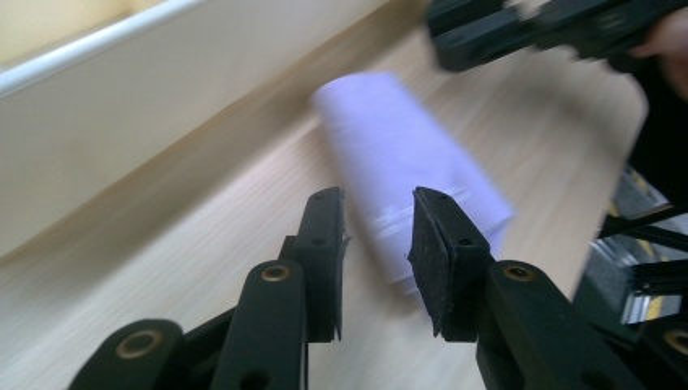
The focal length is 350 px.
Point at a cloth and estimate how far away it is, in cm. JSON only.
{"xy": [406, 153], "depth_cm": 13.8}
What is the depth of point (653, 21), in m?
0.143
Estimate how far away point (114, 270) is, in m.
0.126
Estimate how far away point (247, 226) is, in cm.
14.7
